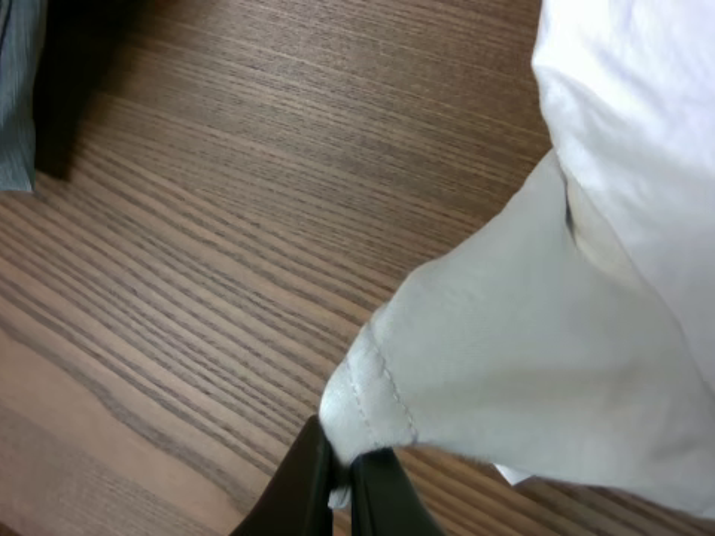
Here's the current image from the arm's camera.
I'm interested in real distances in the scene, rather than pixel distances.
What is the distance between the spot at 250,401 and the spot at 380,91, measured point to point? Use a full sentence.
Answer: The spot at 250,401 and the spot at 380,91 sit about 14.1 centimetres from each other.
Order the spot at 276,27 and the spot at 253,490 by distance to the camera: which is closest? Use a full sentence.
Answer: Checking the spot at 276,27 against the spot at 253,490, the one with less depth is the spot at 276,27.
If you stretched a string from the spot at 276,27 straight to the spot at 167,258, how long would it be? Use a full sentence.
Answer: Between the spot at 276,27 and the spot at 167,258, the distance is 10.7 centimetres.
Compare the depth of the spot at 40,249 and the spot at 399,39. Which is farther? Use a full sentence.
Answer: Between the spot at 40,249 and the spot at 399,39, the greater distance from the camera belongs to the spot at 40,249.
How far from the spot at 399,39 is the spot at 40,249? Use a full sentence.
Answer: The actual distance between the spot at 40,249 and the spot at 399,39 is close to 19.3 centimetres.
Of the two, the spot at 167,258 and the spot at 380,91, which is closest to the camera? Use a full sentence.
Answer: Of the spot at 167,258 and the spot at 380,91, nearest the camera position is the spot at 380,91.
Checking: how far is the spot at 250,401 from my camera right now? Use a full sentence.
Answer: The distance between the lens and the spot at 250,401 is 21.4 centimetres.
